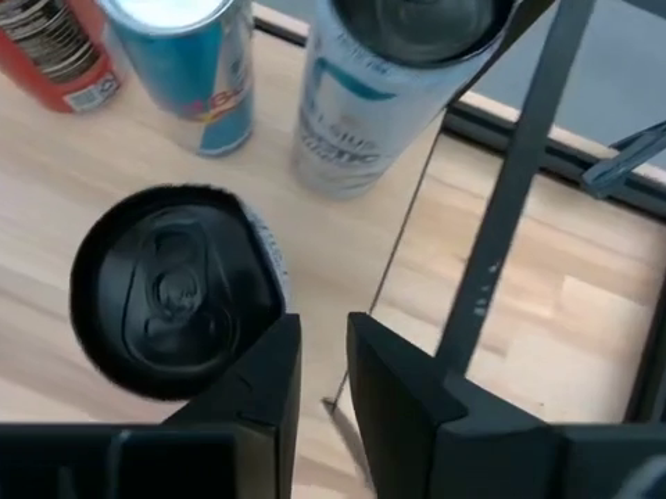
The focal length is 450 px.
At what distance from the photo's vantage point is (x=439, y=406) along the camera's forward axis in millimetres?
63

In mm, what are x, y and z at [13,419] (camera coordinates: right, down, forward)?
(-213, 113, 274)

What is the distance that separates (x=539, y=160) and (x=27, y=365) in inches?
12.56

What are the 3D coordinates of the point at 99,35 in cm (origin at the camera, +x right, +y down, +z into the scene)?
(-11.9, -10.9, 21.6)

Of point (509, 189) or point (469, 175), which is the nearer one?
point (509, 189)

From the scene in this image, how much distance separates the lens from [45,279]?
248 mm

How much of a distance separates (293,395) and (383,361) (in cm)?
1.7

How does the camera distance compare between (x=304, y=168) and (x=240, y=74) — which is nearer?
(x=240, y=74)

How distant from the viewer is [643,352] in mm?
346

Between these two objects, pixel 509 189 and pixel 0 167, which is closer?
pixel 509 189

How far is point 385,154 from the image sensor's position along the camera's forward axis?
0.643 feet

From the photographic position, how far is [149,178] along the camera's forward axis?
0.866 feet

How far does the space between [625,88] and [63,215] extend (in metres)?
1.544

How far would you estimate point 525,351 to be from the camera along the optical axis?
0.334 meters

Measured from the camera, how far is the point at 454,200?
334 millimetres

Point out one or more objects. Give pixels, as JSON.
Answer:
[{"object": "black-topped can", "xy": [179, 297]}]

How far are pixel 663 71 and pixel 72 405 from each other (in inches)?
66.42

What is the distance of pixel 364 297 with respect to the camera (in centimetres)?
27.6
